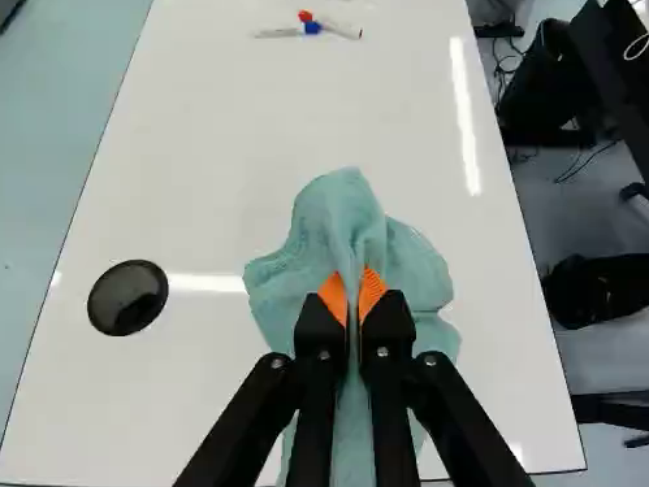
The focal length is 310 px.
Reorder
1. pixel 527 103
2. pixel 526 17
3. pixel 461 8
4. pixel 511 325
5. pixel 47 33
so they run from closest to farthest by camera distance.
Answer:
1. pixel 511 325
2. pixel 461 8
3. pixel 527 103
4. pixel 47 33
5. pixel 526 17

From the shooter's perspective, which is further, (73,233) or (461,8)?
(461,8)

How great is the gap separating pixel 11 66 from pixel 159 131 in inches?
65.75

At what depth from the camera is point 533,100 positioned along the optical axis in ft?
3.990

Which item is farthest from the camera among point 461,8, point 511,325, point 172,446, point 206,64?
point 461,8

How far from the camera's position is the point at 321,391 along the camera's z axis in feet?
0.374

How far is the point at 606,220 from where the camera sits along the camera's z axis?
1.246 metres

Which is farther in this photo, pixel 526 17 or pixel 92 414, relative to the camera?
pixel 526 17

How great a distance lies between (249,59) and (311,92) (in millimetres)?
130

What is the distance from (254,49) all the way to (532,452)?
684 millimetres

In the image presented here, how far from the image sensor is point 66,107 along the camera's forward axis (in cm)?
135.7

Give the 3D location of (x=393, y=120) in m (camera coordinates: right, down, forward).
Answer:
(0.109, -0.194, 0.472)

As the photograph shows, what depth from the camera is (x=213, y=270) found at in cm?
39.6

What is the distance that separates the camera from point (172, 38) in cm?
54.2

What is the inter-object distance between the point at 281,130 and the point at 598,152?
1.677 meters

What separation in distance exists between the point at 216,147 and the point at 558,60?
1.299 m

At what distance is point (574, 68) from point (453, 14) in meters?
0.864

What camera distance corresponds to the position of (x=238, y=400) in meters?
0.114

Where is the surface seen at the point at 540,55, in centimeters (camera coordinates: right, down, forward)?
(83.7, -73.2, 109.7)

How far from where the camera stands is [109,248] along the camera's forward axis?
1.350 ft

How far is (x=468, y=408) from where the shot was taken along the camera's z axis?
103 mm

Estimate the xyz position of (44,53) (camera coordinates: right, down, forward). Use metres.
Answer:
(-1.300, -0.886, 1.474)

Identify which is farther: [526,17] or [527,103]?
[526,17]
